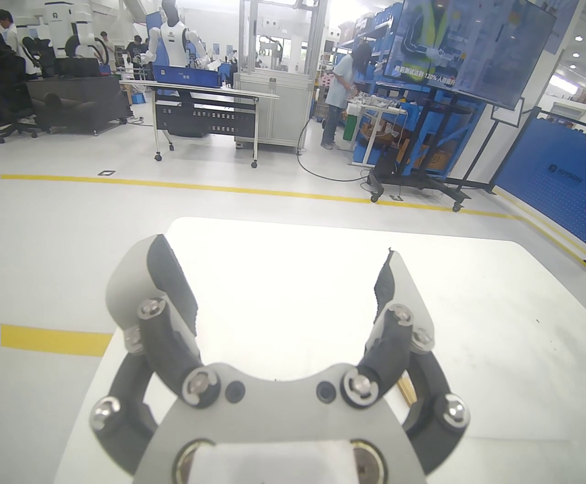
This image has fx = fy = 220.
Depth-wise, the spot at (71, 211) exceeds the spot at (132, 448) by 1.44m.
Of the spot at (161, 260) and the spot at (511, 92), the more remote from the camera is the spot at (511, 92).
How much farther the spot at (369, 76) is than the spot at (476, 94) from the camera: 1.19m.
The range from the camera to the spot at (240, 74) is 2.42m.
